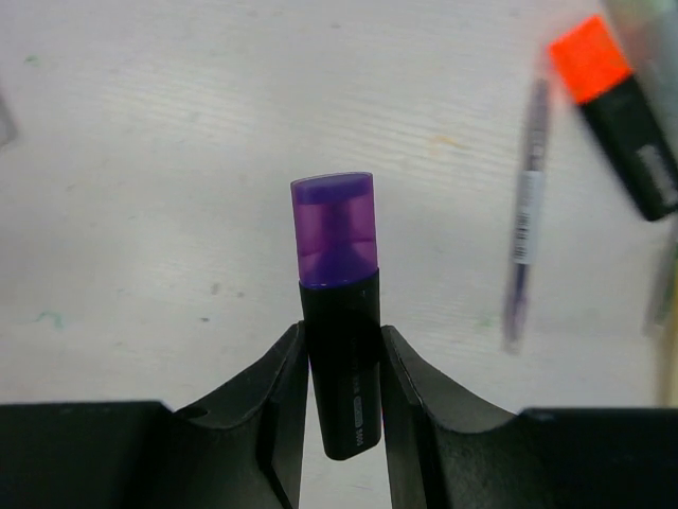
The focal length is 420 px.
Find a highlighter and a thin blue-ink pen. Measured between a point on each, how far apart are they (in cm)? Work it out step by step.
Highlighter: pixel (333, 206), depth: about 12.0 cm
Thin blue-ink pen: pixel (531, 182), depth: about 21.7 cm
Gap across the image: about 10.3 cm
Depth gap = 21.7 - 12.0 = 9.7 cm
Straight-line distance = sqrt(gap across the image^2 + depth gap^2) = sqrt(10.3^2 + 9.7^2) = 14.1 cm
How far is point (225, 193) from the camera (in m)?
0.232
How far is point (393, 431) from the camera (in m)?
0.095
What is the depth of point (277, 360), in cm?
10.3
